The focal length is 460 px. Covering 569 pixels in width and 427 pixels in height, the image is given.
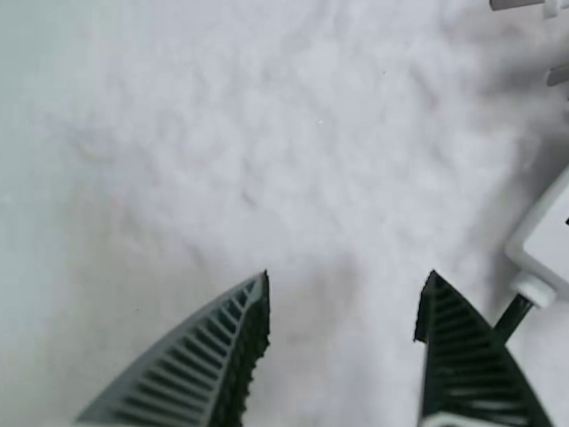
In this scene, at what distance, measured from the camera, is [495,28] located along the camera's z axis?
5.83 inches

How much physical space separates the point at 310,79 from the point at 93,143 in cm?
8.5

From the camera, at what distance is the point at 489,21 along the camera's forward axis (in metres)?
0.149

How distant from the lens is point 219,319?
108 millimetres

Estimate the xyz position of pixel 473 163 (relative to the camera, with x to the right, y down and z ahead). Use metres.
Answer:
(0.059, -0.015, 0.144)

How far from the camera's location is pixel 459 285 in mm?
141

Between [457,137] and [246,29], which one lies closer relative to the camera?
[457,137]

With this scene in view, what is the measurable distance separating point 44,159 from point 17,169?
1.2 centimetres

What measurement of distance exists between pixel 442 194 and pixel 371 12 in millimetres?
67

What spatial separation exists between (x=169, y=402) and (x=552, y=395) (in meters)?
0.108

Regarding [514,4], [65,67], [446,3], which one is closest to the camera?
[514,4]

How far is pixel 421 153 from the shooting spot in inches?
5.82

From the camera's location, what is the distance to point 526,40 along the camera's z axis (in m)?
0.146

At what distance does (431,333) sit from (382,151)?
0.067 meters

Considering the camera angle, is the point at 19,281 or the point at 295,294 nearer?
the point at 295,294

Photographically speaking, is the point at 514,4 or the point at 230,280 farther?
the point at 230,280

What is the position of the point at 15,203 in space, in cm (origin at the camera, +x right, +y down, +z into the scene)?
(-10.2, -0.4, 17.8)

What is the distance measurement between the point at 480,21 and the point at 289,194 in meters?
0.084

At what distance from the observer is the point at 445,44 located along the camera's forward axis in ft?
0.495

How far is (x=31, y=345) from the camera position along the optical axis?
0.550ft

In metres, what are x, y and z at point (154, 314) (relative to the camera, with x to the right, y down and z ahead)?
(-0.044, 0.034, 0.160)

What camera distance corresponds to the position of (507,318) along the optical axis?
131 millimetres

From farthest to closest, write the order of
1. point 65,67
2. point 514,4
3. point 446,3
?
point 65,67 > point 446,3 > point 514,4
